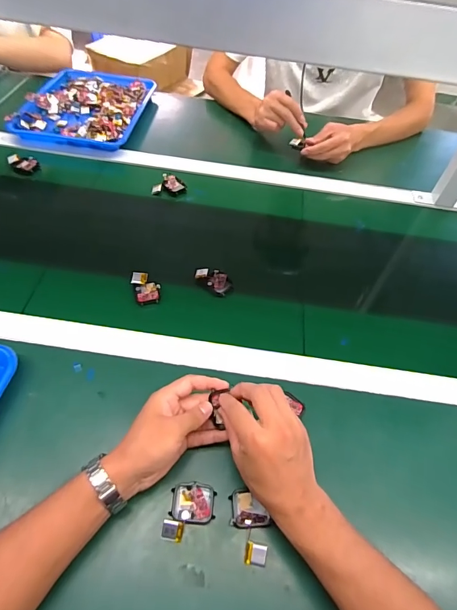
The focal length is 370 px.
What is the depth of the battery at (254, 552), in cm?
38.5
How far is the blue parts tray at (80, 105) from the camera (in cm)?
86.3
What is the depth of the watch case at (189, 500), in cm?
40.8
